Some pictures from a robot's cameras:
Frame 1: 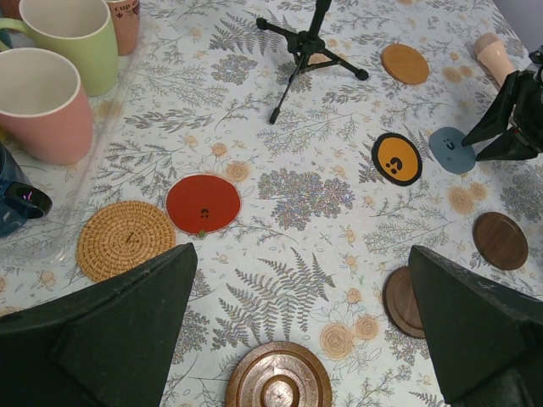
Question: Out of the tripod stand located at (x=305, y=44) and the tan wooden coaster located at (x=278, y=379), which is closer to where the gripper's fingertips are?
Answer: tan wooden coaster

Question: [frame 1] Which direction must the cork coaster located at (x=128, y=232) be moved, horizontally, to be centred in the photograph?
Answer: right

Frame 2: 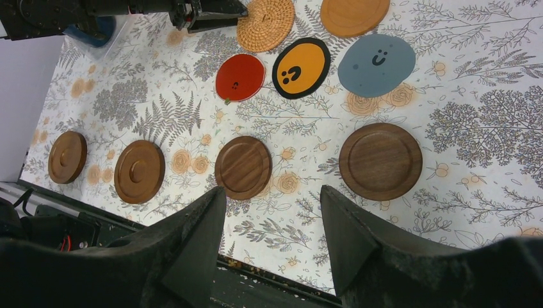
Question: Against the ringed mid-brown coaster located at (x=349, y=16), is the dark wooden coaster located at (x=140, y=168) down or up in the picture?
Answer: down

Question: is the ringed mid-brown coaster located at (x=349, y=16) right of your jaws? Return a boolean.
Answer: true

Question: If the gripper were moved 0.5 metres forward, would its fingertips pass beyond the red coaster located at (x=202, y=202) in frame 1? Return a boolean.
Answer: true

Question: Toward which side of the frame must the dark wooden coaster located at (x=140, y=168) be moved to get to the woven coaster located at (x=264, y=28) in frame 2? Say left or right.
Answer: right

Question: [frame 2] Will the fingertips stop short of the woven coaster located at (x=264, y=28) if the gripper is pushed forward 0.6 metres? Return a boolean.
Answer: false

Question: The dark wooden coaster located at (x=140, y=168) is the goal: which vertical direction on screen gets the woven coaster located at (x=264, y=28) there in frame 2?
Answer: down

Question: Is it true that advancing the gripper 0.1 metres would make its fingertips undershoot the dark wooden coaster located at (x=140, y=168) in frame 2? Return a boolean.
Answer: true

